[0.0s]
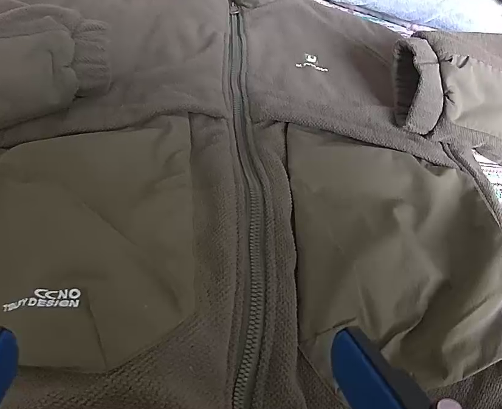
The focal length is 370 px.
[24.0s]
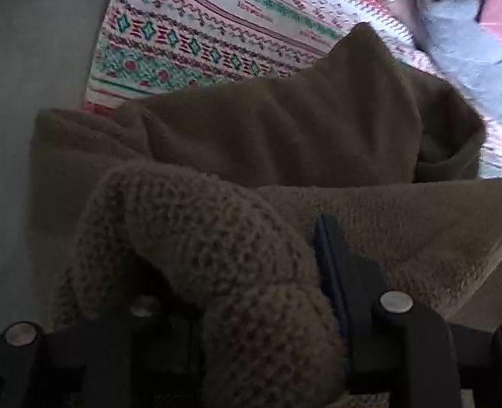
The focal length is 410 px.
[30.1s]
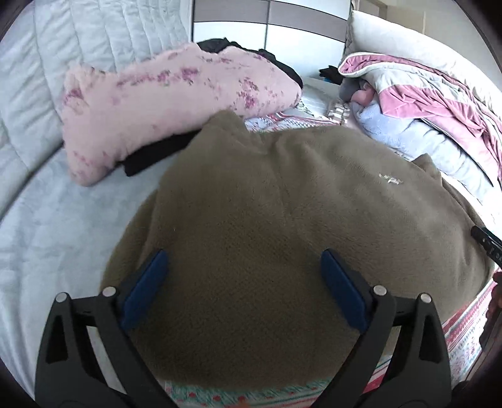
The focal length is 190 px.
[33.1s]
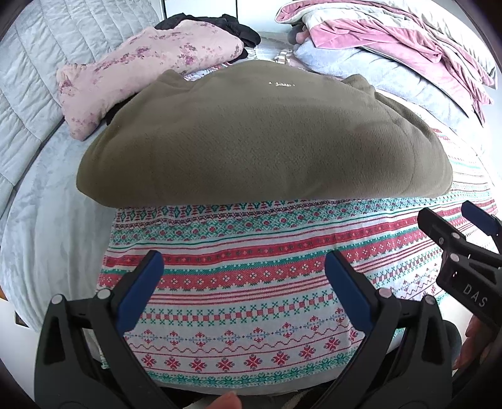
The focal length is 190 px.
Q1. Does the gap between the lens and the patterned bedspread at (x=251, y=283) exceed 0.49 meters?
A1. No.

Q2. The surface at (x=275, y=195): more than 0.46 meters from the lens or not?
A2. No.

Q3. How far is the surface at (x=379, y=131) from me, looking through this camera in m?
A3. Approximately 0.170 meters.

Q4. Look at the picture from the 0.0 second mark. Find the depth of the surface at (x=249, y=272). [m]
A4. Approximately 0.274 meters.

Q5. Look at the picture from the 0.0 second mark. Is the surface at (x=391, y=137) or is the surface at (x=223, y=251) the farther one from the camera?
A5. The surface at (x=391, y=137).

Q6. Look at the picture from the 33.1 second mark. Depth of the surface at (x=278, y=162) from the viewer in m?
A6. Approximately 0.179 meters.

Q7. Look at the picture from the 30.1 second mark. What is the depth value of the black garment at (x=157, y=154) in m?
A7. Approximately 0.287 meters.

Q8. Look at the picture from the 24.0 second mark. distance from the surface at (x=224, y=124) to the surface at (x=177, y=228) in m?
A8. Approximately 0.131 meters.

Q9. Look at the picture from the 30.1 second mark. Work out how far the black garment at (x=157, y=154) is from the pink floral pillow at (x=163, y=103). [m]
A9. Approximately 0.083 meters.

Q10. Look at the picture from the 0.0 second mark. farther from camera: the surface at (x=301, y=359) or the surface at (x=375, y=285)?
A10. The surface at (x=375, y=285).

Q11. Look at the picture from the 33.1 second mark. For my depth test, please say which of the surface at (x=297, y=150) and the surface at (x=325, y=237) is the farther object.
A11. The surface at (x=325, y=237).

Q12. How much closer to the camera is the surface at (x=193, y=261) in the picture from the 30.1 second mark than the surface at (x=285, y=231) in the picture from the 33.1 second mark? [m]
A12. 0.119 meters.

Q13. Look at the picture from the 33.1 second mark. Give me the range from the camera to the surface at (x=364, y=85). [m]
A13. Approximately 0.315 meters.

